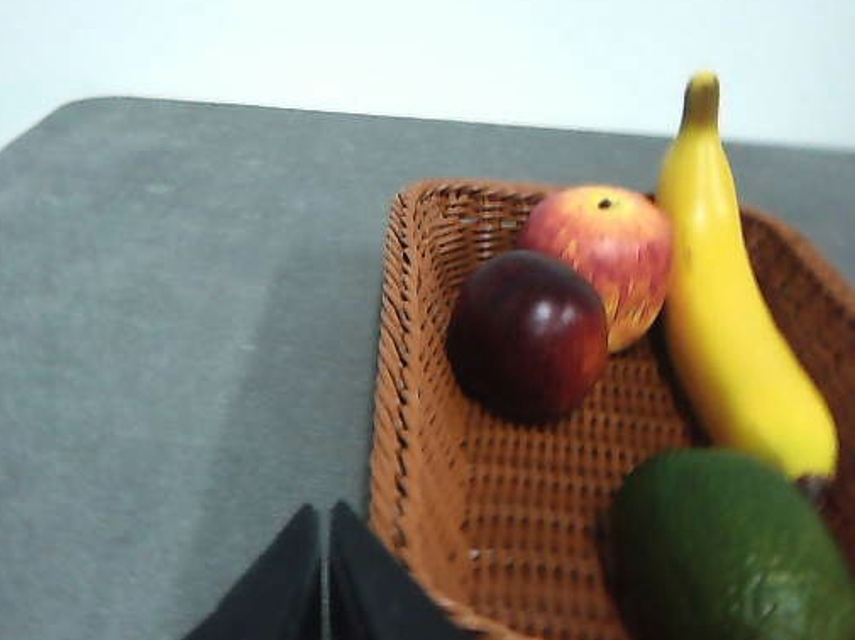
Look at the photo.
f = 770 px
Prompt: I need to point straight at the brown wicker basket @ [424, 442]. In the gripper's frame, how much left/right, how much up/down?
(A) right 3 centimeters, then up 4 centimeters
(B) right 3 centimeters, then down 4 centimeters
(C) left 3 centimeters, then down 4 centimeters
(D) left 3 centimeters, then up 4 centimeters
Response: (B)

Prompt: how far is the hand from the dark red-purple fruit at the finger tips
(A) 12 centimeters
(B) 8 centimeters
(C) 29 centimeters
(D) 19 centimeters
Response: (D)

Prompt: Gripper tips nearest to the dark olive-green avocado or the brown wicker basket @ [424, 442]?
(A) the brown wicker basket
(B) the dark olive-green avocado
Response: (A)

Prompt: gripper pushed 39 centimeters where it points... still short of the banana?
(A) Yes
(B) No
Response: (B)

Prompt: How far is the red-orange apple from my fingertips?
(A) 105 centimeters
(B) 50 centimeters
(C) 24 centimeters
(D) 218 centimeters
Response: (C)

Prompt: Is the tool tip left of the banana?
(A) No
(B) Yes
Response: (B)

